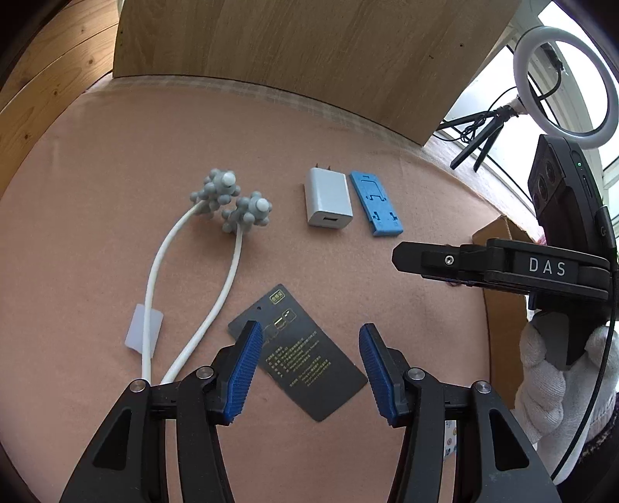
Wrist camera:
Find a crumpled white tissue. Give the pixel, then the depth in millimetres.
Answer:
I can't see the crumpled white tissue here.
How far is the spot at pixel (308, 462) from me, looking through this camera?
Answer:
Roughly 120 millimetres.
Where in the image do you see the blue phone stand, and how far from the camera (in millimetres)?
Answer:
(375, 205), 223 millimetres
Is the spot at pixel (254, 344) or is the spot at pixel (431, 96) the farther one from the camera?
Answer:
I'd go with the spot at pixel (431, 96).
